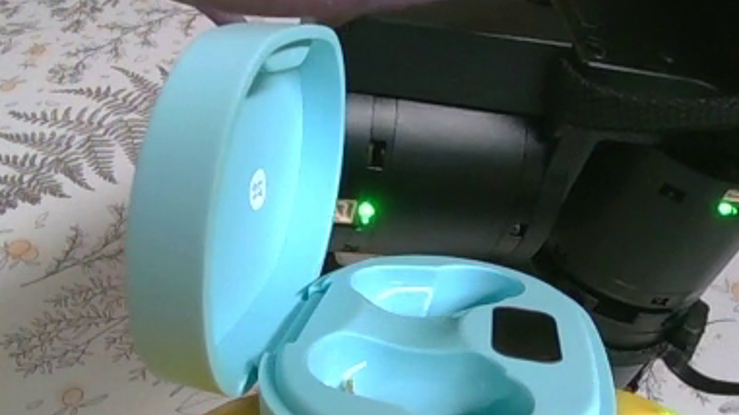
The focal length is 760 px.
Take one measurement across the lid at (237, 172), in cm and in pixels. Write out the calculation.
Physical span ≈ 3.6 cm
Edge pixels: (202, 386), (262, 26)
Apparent span = √((262 − 202)² + (386 − 26)²) = 365 px
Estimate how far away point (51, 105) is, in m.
0.458
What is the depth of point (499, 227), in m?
0.169
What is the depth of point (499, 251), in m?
0.175
